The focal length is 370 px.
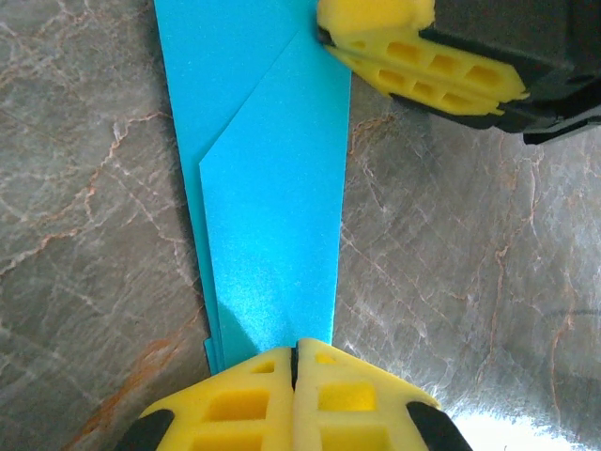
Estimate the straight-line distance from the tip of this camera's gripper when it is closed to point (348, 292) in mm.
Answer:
30

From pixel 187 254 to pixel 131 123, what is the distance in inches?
1.28

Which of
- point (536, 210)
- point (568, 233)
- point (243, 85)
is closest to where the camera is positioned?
point (243, 85)

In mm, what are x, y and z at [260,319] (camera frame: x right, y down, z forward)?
(-9, 23, 91)

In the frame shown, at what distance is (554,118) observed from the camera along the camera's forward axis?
0.12 m

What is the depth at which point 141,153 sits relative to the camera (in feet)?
0.28

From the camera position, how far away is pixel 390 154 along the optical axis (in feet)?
0.45

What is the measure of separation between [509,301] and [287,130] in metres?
0.14

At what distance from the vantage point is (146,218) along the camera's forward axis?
83 mm

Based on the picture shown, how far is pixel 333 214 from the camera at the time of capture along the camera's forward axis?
4.38 inches

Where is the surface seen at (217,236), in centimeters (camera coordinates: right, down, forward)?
(-1.9, 0.2, 8.8)

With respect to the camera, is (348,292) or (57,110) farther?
(348,292)

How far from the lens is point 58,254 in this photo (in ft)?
0.23

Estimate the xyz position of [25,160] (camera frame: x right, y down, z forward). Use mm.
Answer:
(-52, -13, 71)

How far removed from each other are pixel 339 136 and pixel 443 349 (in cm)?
8.9

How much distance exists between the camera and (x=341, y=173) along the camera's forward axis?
116 mm

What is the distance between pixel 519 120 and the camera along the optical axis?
4.72 inches

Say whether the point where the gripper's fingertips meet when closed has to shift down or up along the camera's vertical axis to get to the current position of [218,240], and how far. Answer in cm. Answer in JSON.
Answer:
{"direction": "up", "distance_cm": 3.1}

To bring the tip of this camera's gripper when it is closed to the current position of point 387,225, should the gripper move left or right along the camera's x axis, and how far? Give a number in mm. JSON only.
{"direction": "right", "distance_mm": 31}

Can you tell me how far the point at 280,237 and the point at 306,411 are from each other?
0.155 feet

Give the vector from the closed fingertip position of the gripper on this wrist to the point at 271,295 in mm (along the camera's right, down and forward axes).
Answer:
(-7, -17, 0)

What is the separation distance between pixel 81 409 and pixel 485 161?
0.19 metres

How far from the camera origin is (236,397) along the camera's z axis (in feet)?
0.24

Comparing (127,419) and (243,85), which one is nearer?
(127,419)

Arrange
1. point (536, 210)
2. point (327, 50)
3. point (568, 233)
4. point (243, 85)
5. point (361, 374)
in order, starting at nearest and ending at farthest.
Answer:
point (361, 374)
point (243, 85)
point (327, 50)
point (536, 210)
point (568, 233)

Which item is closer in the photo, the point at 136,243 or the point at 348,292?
the point at 136,243

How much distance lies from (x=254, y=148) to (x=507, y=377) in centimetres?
15.2
